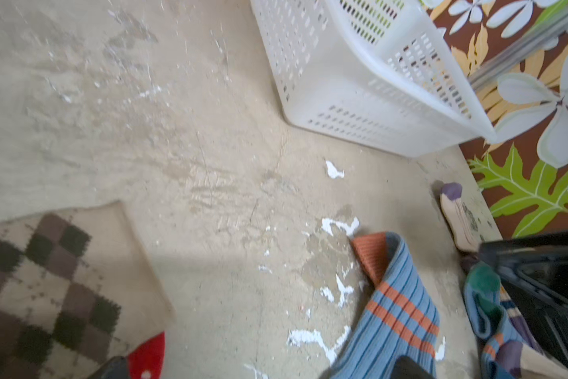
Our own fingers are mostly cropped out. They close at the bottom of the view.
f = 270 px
[request] How much more forward travel do the fingers need to be level with the white basket seen at (363,97)?
[reply] Approx. 7.6 in.
[request] The white basket seen at (363,97), left of the hand or right of it?
[reply] Right.
[request] I want to point straight at the white basket seen at (363,97). In my camera view, up or down?
[reply] Up.
